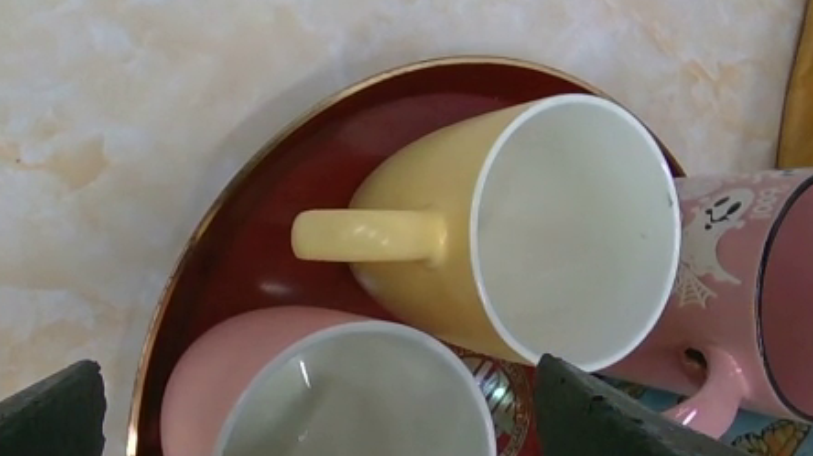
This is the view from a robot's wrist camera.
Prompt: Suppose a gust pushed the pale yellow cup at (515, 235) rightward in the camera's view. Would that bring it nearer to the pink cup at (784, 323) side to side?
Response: yes

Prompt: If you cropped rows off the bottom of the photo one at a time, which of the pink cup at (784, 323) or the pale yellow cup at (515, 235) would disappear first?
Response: the pink cup

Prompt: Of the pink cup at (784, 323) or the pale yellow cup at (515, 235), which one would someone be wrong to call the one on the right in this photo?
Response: the pale yellow cup

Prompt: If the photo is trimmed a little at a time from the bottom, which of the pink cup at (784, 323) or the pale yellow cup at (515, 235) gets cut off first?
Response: the pink cup

